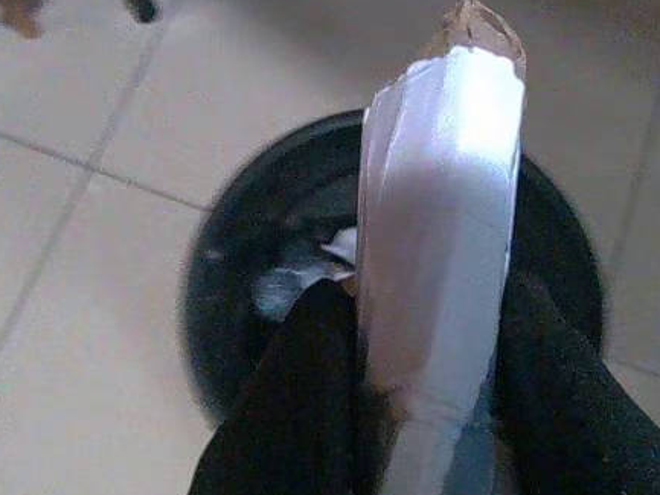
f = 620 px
* **the wrapper near (439, 293) z-depth:** 0.067 metres
* **farther from camera (the surface at (76, 341) vs the surface at (497, 157)):** the surface at (76, 341)
* **more remote of the surface at (54, 494) and the surface at (381, 274):** the surface at (54, 494)
* **range the surface at (381, 274) to the wrapper near (439, 293):** 0.010 metres
* **camera range to the surface at (195, 90):** 0.671 metres
* **farther target (the surface at (49, 19), the surface at (442, 424)):** the surface at (49, 19)
